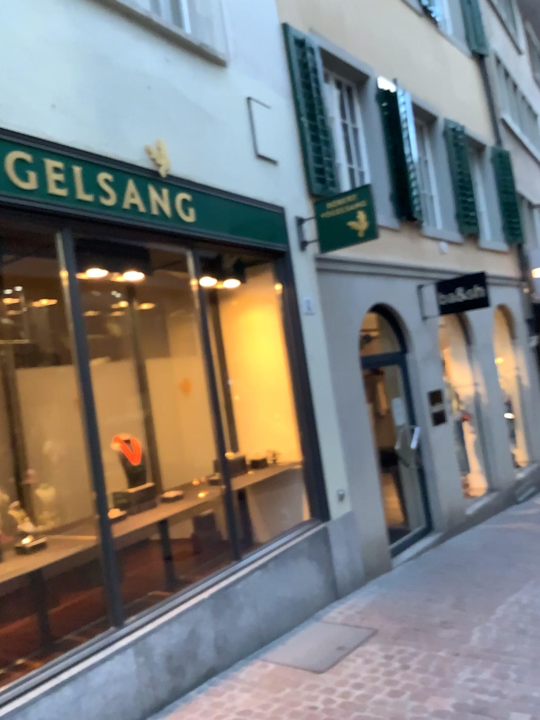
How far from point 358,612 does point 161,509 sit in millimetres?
1936

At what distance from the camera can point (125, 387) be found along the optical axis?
433 centimetres

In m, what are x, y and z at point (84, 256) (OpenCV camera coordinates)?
(-1.06, -0.59, 3.49)

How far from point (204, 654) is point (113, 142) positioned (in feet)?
10.2

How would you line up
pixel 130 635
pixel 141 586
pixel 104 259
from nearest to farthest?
pixel 130 635, pixel 104 259, pixel 141 586

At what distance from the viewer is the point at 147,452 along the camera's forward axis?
4.13m

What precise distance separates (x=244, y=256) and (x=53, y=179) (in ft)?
5.97

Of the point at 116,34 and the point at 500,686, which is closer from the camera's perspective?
the point at 500,686

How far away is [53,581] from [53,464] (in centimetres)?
100

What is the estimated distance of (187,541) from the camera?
4654 millimetres

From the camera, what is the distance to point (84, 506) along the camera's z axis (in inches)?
160

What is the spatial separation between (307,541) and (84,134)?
3.31 meters

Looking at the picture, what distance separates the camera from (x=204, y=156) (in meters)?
4.38

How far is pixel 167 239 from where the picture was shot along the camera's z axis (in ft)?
13.1

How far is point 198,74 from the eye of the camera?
14.8 feet

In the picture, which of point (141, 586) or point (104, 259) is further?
point (141, 586)

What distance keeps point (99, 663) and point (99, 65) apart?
3.32 meters

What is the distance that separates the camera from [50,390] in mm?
3817

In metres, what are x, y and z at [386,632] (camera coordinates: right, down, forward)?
(0.82, 1.92, 4.33)

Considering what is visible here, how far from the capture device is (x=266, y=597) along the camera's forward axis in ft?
13.9

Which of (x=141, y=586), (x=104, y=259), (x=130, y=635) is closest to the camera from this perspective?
(x=130, y=635)

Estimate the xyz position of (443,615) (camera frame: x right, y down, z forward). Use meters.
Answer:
(1.29, 1.89, 4.55)

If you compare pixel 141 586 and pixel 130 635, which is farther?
pixel 141 586
